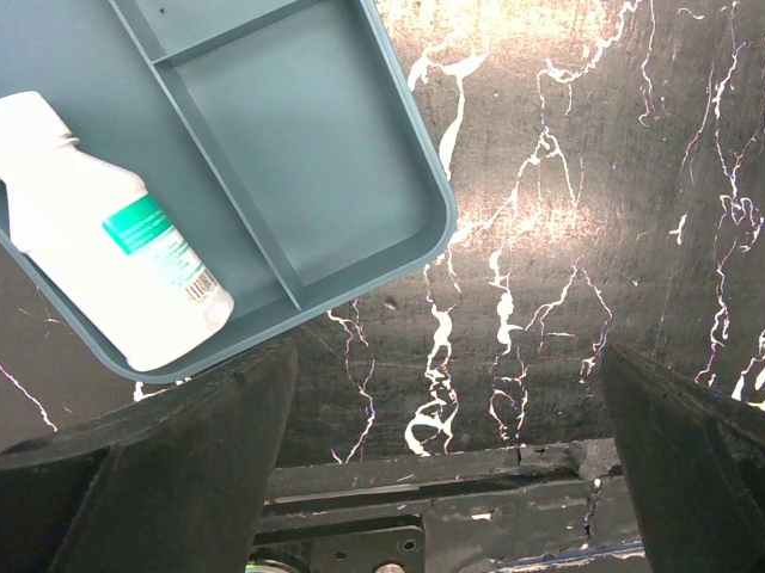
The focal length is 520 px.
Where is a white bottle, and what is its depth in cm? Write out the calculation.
Pixel: (101, 251)
Edges: (41, 269), (138, 176)
Apparent size = sqrt((138 - 41)^2 + (269 - 176)^2) = 134 px
Actual size ≈ 4.5 cm
Depth = focal length * actual size / apparent size = 520 * 4.5 / 134 = 17.5 cm
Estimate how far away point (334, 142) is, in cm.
21.7
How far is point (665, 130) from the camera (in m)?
0.249
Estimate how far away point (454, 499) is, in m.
0.313
